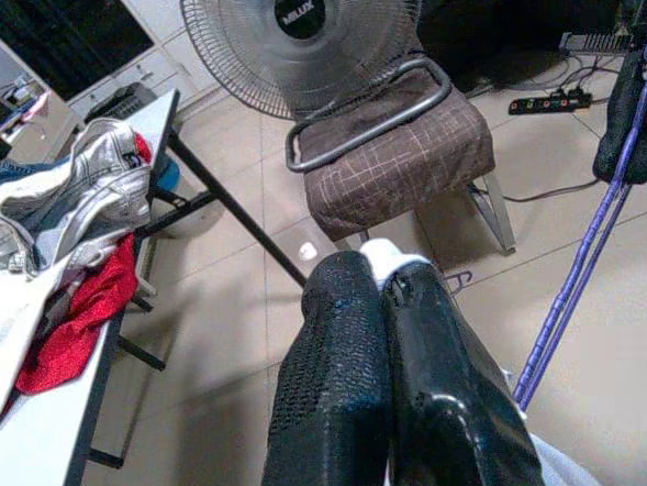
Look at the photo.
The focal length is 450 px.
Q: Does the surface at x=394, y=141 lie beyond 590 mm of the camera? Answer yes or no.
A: Yes
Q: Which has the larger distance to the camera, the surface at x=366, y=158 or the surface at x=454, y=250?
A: The surface at x=454, y=250
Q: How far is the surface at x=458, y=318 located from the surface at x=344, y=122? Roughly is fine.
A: 1042 mm
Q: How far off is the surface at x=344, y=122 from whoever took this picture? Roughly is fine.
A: 1069 mm
